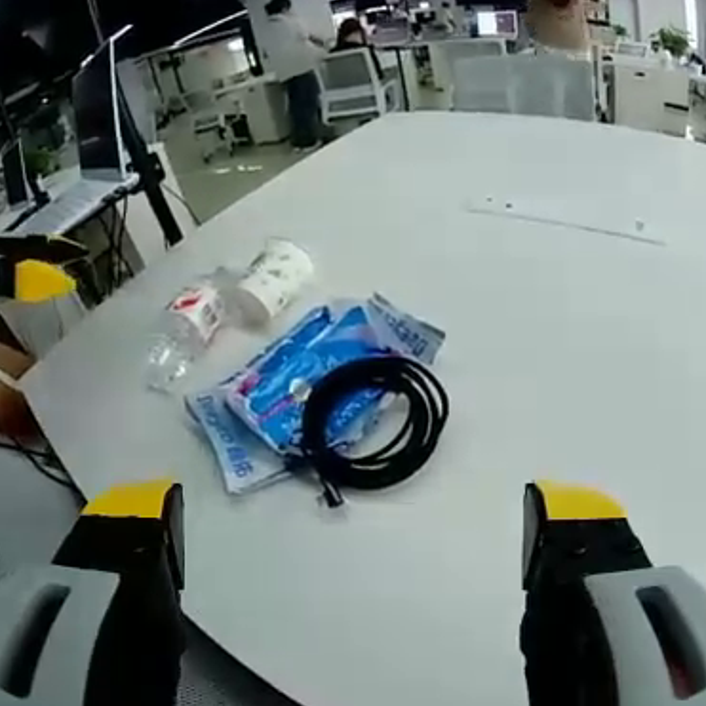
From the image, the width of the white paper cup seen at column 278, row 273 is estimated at 5.6 cm.
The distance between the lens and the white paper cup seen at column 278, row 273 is 41.4 cm.
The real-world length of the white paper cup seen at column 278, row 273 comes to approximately 9.5 cm.
